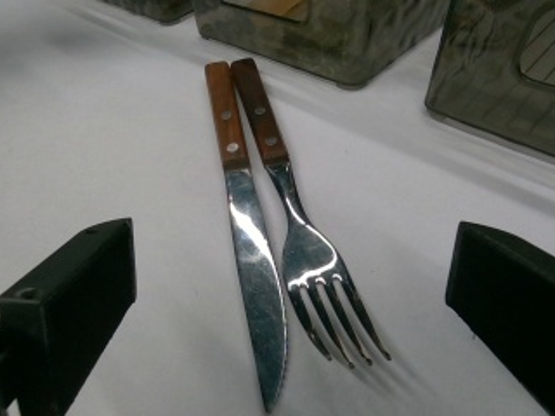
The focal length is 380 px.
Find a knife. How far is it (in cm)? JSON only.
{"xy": [257, 273], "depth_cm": 14.5}
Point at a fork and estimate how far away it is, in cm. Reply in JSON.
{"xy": [313, 264], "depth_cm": 14.5}
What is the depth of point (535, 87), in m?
0.15
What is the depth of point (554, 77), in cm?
20.0
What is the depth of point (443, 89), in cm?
18.1
